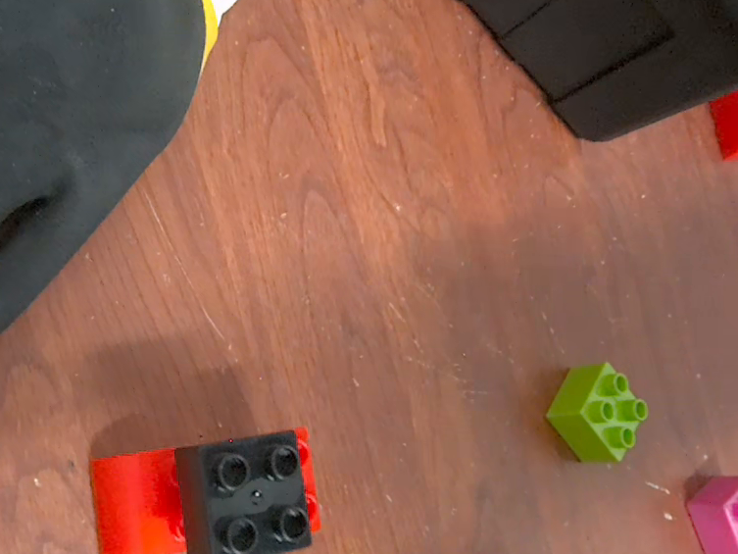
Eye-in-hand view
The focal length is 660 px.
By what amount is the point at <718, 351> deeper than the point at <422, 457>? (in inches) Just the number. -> 5.8
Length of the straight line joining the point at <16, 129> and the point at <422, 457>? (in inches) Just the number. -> 7.9
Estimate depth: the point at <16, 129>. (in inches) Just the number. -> 7.5
